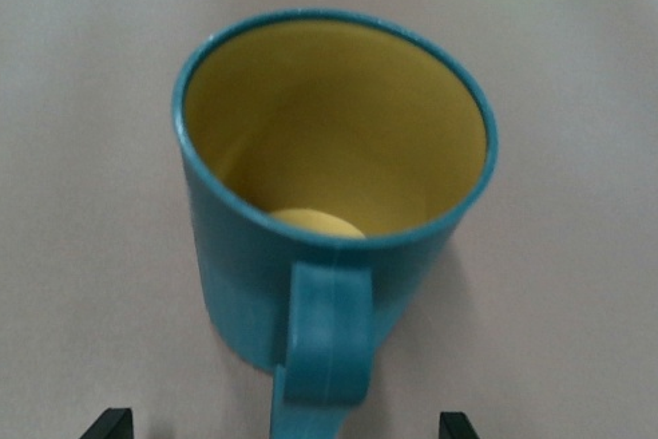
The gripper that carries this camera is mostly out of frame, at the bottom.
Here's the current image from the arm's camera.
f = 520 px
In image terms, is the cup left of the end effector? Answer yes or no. No
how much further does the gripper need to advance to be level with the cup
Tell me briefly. About 2.9 cm along the axis.
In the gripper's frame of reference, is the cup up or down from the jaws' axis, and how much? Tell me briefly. Estimate: 9.0 cm up.
